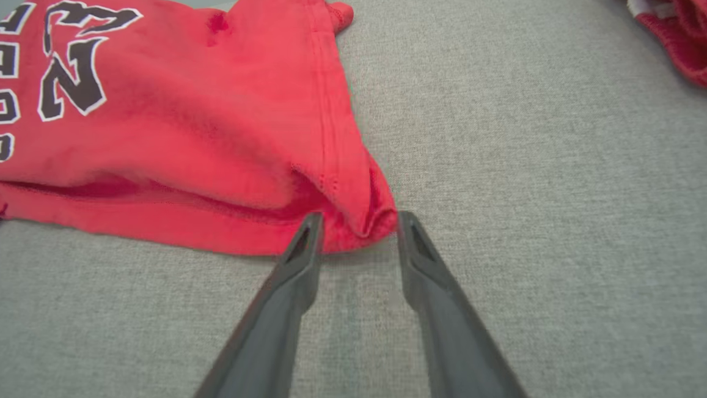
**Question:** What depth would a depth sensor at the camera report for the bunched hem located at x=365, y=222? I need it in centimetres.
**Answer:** 11.8

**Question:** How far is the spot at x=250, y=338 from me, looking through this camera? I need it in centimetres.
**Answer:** 6.7

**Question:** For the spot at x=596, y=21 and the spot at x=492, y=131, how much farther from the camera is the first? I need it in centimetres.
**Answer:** 3.7

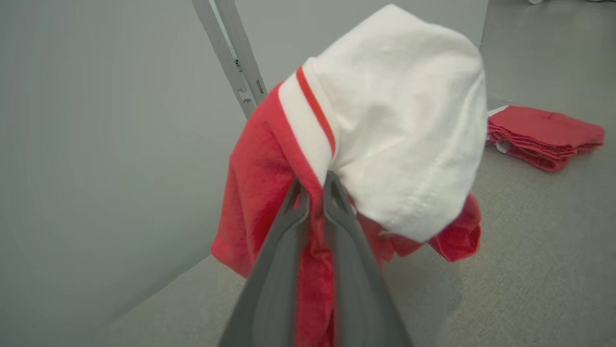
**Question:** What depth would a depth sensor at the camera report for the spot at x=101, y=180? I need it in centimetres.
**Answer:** 47.4

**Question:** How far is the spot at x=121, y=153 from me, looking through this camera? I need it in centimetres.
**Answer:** 47.4

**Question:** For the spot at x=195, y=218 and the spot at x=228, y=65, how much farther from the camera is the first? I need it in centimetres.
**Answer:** 11.4

